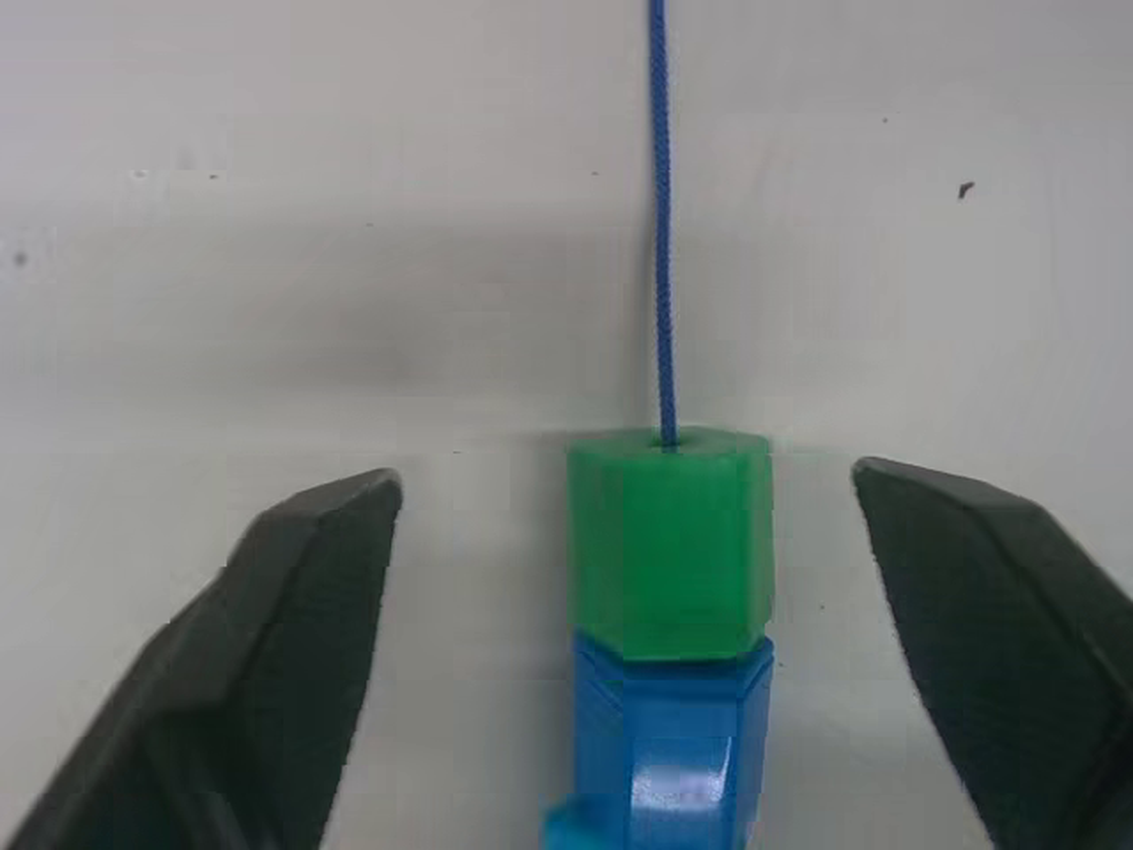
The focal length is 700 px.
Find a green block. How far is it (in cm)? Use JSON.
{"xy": [675, 539], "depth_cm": 9.6}
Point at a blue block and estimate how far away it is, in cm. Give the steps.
Location: (670, 735)
Edge pixels: (576, 742), (763, 746)
Apparent size = √((763 − 576)² + (746 − 742)²) = 187 px
Actual size ≈ 2.8 cm
Distance = focal length × actual size / apparent size = 700 × 2.8 / 187 = 10.5 cm
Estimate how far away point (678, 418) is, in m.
0.117
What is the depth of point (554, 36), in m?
0.108
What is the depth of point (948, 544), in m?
0.077
